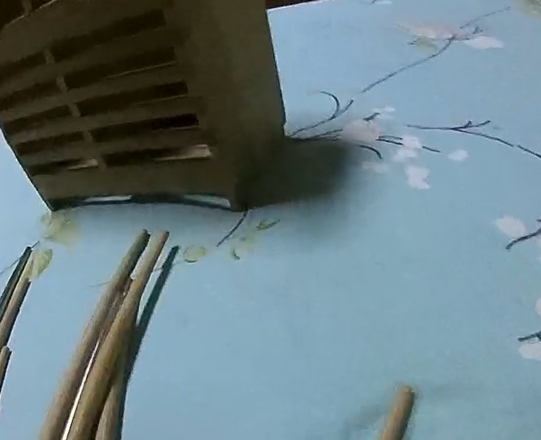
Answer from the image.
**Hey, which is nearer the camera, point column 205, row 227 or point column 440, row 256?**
Point column 440, row 256, it seems.

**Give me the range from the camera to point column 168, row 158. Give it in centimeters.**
I'd estimate 21.4 centimetres.

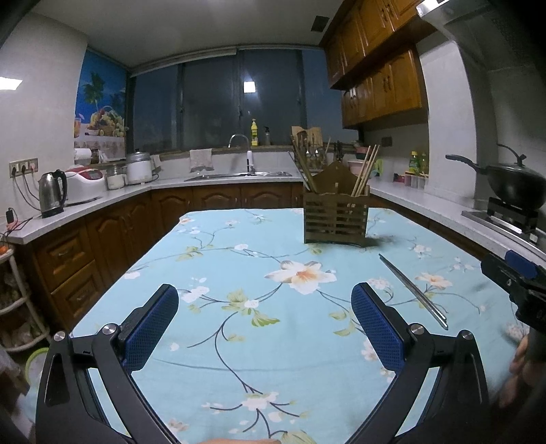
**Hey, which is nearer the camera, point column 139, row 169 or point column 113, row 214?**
Point column 113, row 214, it seems.

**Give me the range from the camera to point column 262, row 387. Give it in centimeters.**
I'd estimate 14.9 centimetres.

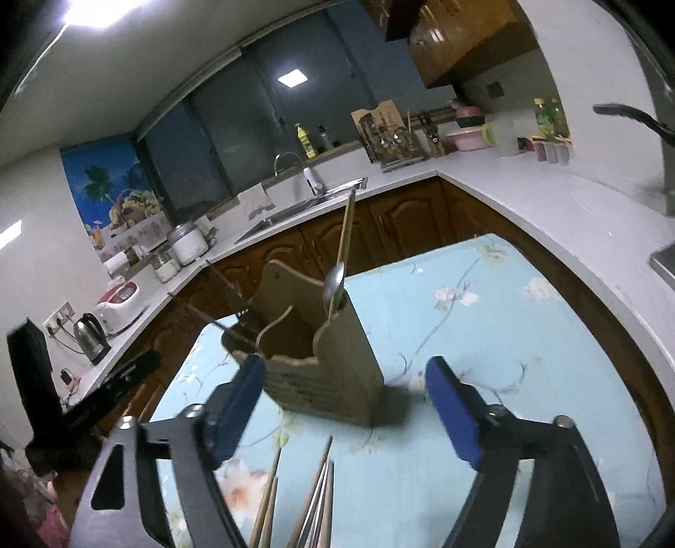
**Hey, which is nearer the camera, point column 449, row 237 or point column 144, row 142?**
Point column 449, row 237, it seems.

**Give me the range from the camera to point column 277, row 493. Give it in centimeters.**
I'd estimate 21.4 centimetres.

